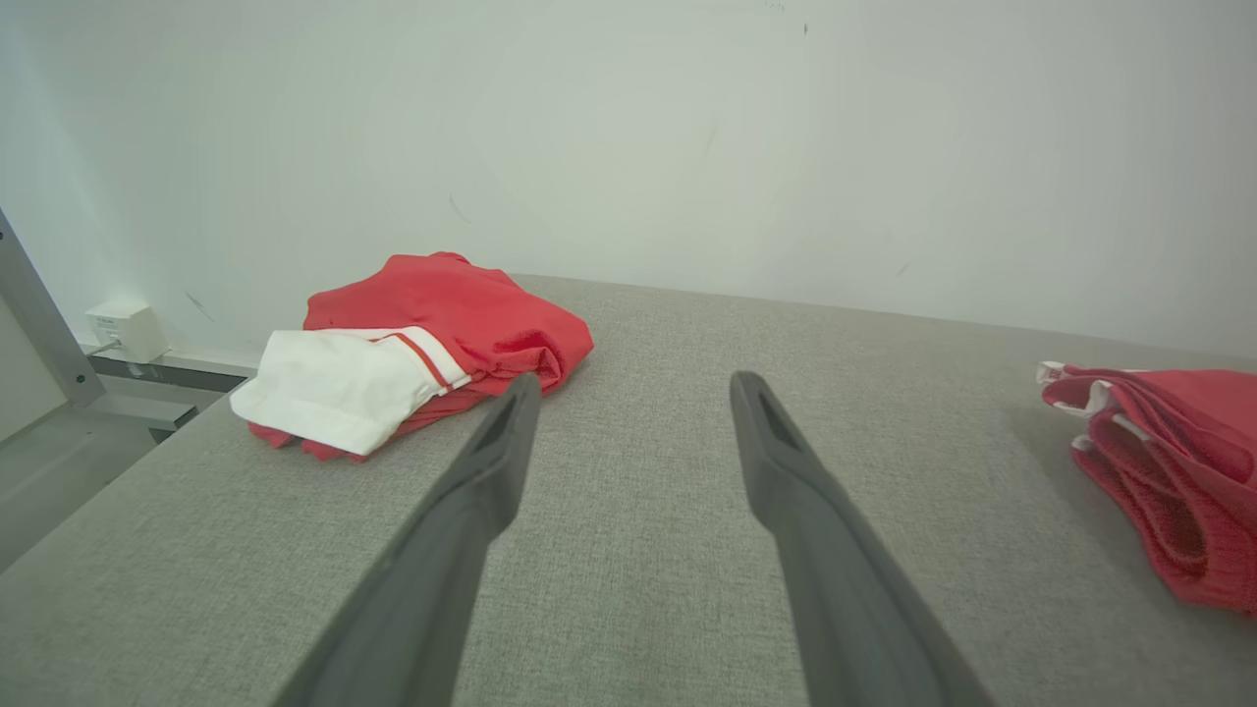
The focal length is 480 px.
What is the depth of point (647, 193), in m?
0.591
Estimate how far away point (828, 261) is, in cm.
61.3
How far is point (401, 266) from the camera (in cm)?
32.1
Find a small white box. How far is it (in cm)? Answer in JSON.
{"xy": [123, 329], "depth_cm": 73.2}
